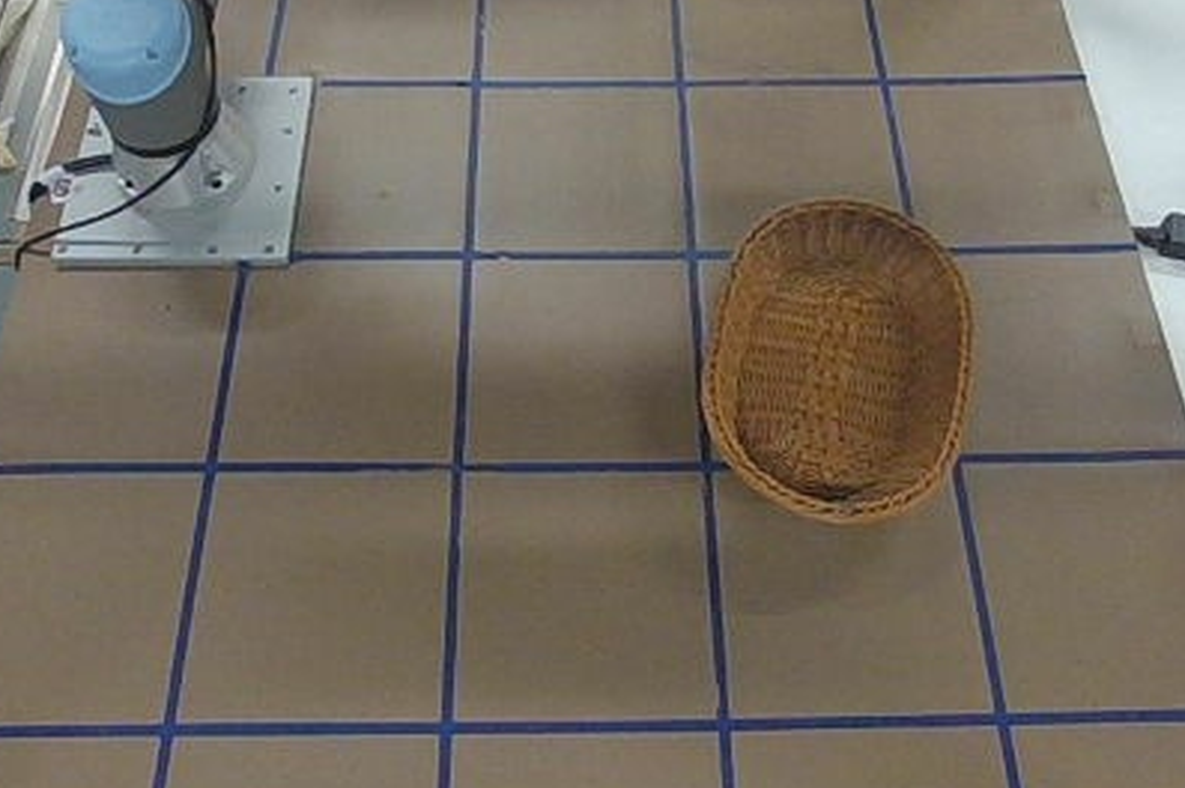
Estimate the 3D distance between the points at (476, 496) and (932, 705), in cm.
44.6
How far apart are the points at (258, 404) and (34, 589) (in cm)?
25.7
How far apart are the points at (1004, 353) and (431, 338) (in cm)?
58.4
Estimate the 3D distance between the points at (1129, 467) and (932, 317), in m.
0.23
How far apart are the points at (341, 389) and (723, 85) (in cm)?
56.9
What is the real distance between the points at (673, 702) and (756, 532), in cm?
17.4
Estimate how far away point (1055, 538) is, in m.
1.02
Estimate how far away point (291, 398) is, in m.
1.10
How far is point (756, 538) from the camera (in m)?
1.02
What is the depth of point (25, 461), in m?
1.07
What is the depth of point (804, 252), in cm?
115.6
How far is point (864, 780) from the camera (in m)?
0.92
